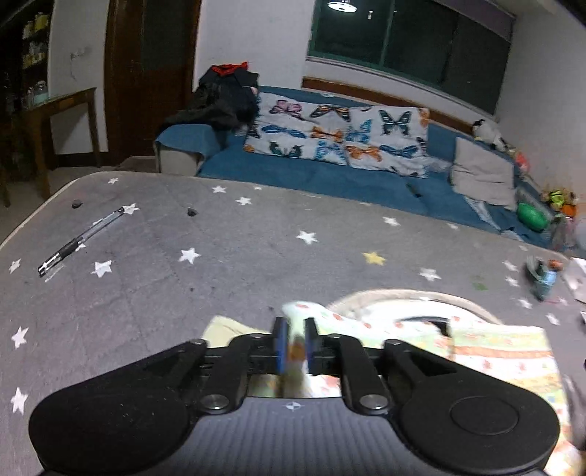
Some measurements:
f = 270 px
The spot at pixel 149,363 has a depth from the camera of 74 millimetres.
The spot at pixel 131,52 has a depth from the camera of 1403 millimetres.
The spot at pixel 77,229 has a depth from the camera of 282 millimetres.
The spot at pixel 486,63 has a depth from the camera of 1759 millimetres.
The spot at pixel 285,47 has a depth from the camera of 1446 millimetres.
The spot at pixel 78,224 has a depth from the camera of 290 millimetres.
